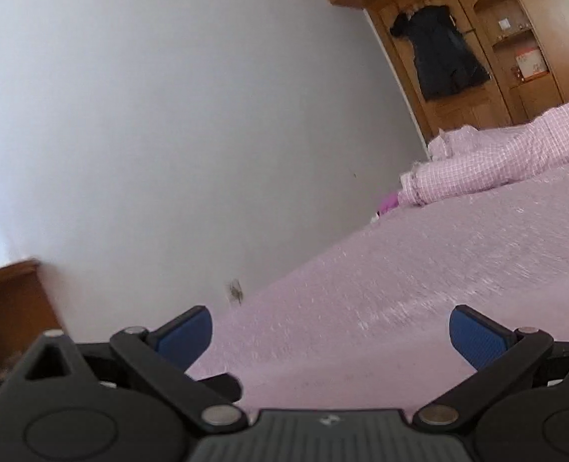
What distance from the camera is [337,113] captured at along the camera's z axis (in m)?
2.753

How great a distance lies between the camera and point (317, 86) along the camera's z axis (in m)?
2.679

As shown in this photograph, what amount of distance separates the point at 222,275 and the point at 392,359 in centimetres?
167.6

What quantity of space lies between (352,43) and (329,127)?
3.514 ft

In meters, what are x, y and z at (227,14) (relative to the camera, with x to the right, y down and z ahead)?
(-0.437, -1.498, 2.262)

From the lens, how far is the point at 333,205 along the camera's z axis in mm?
2542

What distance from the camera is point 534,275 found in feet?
1.208

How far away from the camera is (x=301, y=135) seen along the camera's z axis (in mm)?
2481

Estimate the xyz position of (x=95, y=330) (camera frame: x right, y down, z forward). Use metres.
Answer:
(-0.880, 0.453, 1.510)

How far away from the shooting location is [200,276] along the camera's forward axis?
189.6 centimetres

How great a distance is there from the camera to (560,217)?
47.8cm

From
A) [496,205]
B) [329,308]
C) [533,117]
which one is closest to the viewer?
[329,308]

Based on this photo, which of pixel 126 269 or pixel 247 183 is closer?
pixel 126 269

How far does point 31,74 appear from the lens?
4.654ft

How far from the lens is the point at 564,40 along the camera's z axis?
1783mm

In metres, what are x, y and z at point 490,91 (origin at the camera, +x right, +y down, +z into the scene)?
(1.811, -1.257, 2.791)

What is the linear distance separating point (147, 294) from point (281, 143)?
1.275 meters

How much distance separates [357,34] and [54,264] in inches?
123.27

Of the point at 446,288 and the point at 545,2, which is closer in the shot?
the point at 446,288

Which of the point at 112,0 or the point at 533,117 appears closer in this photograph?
the point at 112,0

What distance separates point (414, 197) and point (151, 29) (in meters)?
1.836

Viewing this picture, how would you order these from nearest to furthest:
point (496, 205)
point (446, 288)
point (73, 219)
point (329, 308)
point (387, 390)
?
point (387, 390), point (446, 288), point (329, 308), point (496, 205), point (73, 219)

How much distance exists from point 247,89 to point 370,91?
1.307m
